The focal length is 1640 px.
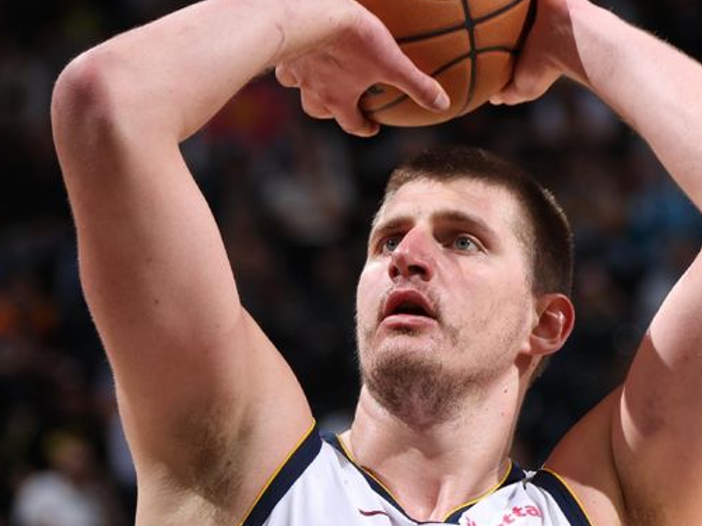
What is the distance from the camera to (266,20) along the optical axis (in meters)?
3.20

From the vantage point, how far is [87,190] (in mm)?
3007

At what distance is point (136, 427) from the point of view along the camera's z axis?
3161mm

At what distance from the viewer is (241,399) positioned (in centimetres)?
322

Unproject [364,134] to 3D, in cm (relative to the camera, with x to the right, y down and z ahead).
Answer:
(3, -29, 373)

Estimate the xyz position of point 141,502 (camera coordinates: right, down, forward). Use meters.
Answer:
(-0.41, 0.47, 3.23)

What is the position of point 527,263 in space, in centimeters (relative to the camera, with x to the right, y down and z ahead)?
(39, 0, 365)

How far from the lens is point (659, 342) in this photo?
3367mm

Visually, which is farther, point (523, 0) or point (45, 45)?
point (45, 45)

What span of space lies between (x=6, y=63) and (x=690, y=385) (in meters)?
10.3

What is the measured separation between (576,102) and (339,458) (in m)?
9.29

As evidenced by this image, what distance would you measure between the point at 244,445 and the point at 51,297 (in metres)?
8.35

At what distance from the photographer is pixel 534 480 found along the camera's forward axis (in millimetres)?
3570

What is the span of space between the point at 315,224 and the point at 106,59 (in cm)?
882

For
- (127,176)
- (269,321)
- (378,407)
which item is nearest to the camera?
(127,176)

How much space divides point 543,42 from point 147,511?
1.36 m

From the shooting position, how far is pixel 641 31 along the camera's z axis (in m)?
3.61

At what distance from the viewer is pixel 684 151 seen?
3.35m

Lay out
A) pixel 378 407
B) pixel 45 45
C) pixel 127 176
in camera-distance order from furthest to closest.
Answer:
pixel 45 45 → pixel 378 407 → pixel 127 176

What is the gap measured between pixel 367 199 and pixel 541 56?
8.53 metres

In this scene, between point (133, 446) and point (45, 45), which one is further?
point (45, 45)

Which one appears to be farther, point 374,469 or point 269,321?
point 269,321

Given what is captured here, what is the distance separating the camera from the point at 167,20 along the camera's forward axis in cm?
321
